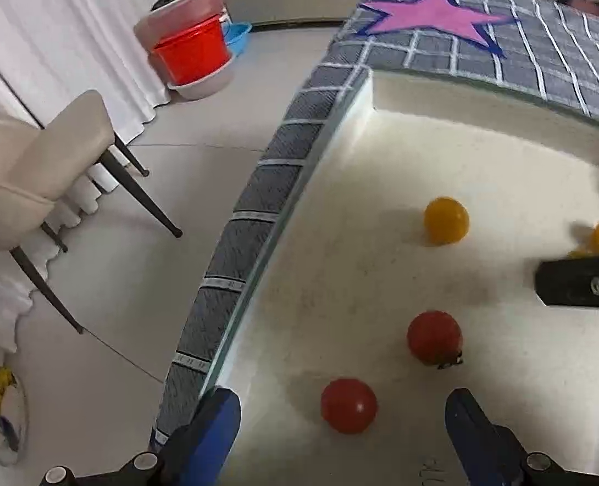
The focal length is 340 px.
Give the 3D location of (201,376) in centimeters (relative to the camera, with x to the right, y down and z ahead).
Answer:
(-4.9, 6.2, 14.9)

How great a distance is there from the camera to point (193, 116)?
4.433 ft

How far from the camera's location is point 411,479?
100 millimetres

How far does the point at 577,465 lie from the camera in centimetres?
8.1

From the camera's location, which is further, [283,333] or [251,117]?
[251,117]

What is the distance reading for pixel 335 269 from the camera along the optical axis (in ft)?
0.521

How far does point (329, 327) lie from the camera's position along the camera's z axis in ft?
0.470

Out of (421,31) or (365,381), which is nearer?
(365,381)

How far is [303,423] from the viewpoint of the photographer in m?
0.123

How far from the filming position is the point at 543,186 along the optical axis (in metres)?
0.158

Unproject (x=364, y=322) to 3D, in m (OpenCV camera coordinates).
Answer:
(0.028, 0.034, 0.141)

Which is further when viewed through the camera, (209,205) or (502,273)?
(209,205)

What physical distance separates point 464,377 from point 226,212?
0.923 meters

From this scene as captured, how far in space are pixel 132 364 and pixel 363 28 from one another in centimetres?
90.2

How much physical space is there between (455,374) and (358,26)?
0.357 m

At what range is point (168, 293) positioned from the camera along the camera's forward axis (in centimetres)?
88.4

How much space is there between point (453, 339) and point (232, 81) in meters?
1.607

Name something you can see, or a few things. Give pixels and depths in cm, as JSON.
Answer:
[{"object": "small red cherry tomato", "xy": [348, 405], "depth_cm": 10.9}]
